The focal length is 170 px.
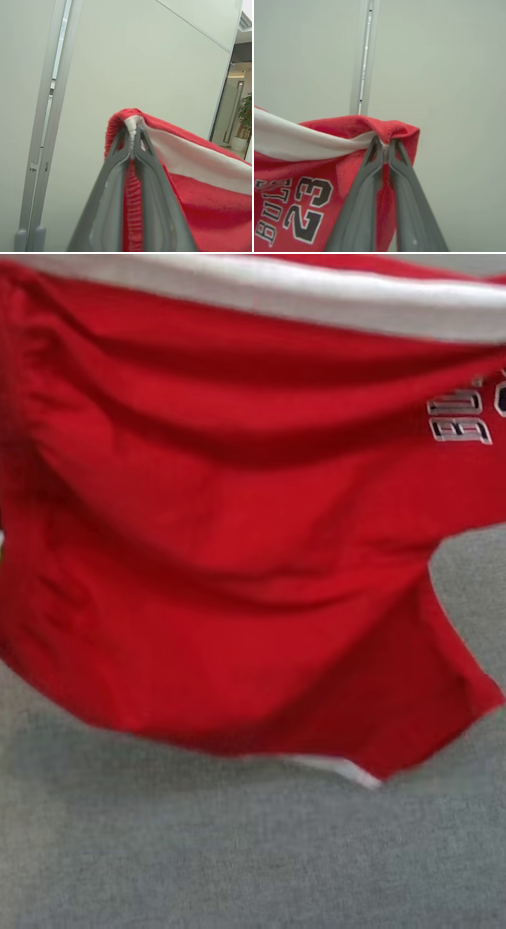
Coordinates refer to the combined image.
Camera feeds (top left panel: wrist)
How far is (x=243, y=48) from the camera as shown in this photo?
364.9cm

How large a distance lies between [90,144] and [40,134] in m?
0.193

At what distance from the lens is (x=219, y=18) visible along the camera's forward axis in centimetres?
102.2

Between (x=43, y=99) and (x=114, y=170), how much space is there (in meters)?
0.583

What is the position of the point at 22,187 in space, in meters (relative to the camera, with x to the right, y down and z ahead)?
(-0.364, 0.219, 0.600)

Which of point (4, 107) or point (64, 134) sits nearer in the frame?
point (4, 107)

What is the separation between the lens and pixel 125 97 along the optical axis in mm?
757

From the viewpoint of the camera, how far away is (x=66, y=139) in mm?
647

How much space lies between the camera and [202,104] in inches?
42.03

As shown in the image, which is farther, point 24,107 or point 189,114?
point 189,114

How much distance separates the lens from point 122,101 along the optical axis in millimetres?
751

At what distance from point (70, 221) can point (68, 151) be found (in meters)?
0.317

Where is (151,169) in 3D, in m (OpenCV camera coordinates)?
(0.011, 0.018, 0.072)

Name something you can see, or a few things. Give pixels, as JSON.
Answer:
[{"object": "garment", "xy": [217, 210]}]

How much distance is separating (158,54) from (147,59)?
2.84 inches

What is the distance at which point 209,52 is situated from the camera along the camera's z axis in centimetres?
100.3

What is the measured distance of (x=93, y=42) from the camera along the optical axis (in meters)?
0.629

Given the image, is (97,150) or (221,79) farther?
(221,79)
